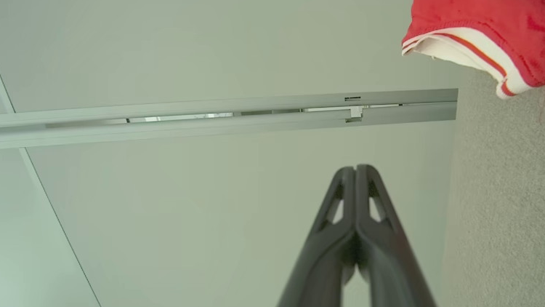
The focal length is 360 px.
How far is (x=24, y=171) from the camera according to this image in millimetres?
720

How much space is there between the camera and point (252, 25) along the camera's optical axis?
53.1cm

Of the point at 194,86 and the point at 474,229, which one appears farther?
the point at 194,86

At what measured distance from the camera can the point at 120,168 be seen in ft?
2.200

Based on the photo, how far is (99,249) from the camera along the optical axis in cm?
75.5

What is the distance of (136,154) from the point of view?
65.2cm

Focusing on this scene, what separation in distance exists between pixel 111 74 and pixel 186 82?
11.3 cm

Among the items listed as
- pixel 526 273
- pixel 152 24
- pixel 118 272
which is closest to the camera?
pixel 526 273

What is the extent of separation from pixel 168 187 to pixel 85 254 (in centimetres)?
24.2

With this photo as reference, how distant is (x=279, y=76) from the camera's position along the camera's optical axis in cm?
55.9

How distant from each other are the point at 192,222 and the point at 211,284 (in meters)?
0.156

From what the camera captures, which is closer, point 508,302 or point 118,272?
point 508,302

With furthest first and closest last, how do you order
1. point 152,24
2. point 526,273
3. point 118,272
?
point 118,272 > point 152,24 > point 526,273

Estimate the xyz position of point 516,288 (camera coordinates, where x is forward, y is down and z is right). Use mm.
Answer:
(214, 92, 162)

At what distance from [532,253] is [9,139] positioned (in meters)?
0.786

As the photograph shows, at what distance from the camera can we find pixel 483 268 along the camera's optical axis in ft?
0.879

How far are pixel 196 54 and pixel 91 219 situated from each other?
1.231 ft

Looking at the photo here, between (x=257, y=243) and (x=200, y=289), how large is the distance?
0.172m

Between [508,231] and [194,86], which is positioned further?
[194,86]

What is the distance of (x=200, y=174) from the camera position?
643 millimetres

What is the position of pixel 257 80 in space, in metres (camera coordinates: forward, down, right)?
(0.566, -0.114, -0.022)

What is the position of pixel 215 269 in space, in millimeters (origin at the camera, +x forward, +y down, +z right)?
(725, 223, -107)

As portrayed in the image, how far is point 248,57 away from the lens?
0.551 meters
